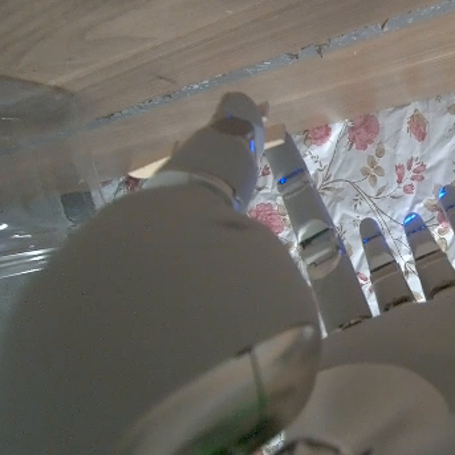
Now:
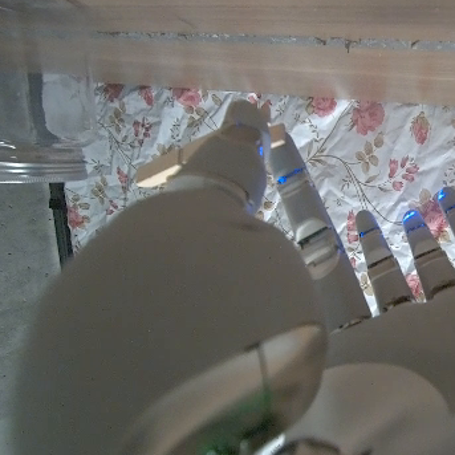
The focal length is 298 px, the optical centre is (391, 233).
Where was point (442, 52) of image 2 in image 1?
[415, 26]
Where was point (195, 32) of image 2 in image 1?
[178, 88]
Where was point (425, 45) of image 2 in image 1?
[395, 23]
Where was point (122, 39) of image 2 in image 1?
[119, 120]
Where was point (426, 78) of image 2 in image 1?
[408, 67]
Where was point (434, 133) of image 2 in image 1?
[432, 125]
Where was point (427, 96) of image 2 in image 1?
[417, 89]
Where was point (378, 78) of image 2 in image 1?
[362, 84]
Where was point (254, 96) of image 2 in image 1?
hidden
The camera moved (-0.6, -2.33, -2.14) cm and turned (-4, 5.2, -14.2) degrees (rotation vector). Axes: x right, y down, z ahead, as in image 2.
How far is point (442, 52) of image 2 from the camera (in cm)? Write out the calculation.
Match in image 1: (415, 26)
Lens distortion: small, but non-square pixels can throw off triangulation
Depth by eye ≈ 26.5 cm
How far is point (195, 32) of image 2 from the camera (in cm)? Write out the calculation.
Match in image 1: (178, 88)
Lens distortion: small, but non-square pixels can throw off triangulation
Depth by eye ≈ 27.5 cm
